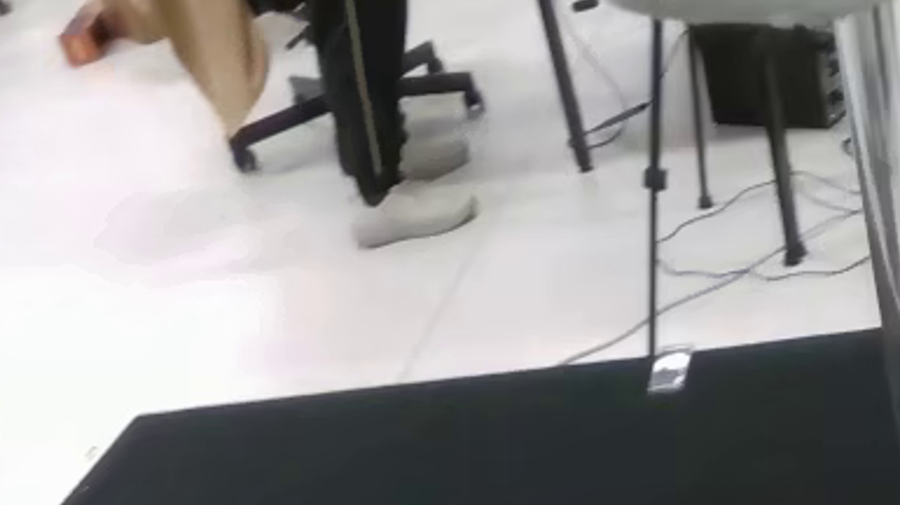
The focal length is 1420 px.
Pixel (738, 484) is 0 millimeters above the table.
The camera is 379 millimeters above the table.
